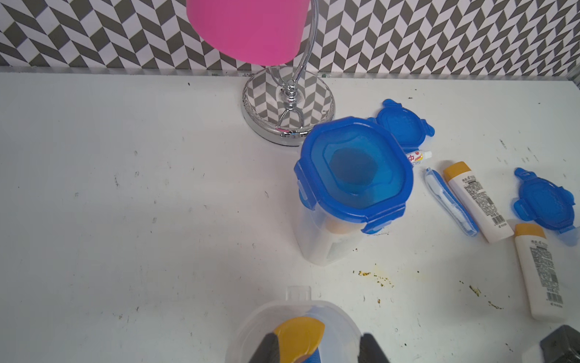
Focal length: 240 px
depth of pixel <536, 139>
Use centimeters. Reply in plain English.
The range from the camera to pixel <536, 139> is 42.7 cm.
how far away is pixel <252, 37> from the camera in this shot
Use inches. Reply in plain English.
Pixel <252, 37> has a depth from the camera of 7.1 in.
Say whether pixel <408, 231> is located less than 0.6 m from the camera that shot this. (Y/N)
Y
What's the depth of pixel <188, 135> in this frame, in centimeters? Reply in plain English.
Pixel <188, 135> lies at roughly 36.6 cm from the camera.
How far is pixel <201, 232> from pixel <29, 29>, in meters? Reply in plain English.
The segment joining pixel <201, 232> and pixel <29, 29> has a length of 0.361 m.
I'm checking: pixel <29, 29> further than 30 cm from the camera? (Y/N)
Y
